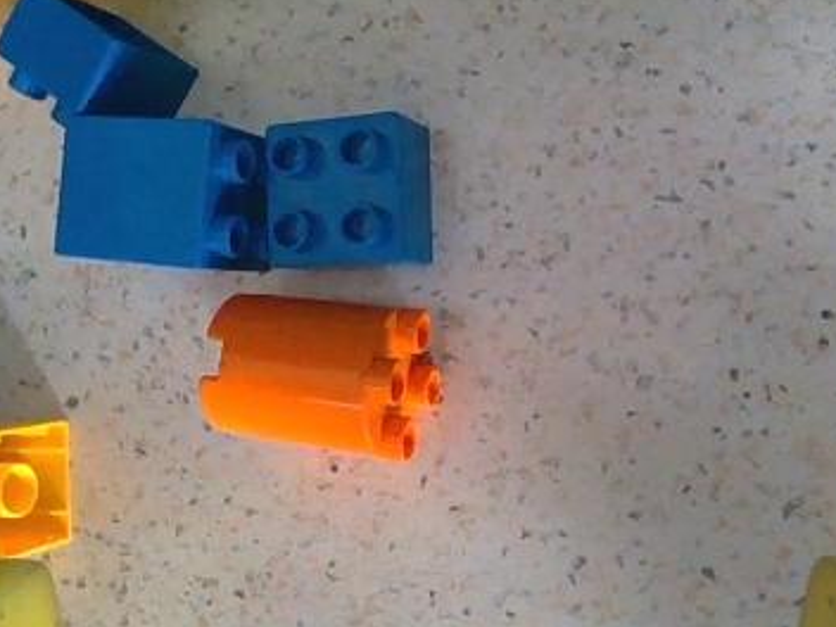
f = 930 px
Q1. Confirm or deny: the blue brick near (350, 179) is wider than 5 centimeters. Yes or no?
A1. No

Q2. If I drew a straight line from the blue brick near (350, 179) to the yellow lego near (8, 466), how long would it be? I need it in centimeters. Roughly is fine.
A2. It's about 11 centimeters.

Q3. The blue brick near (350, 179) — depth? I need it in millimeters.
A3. Somewhere near 198 millimeters.

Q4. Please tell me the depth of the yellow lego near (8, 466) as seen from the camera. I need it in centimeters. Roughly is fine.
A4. The yellow lego near (8, 466) sits about 22 centimeters away.

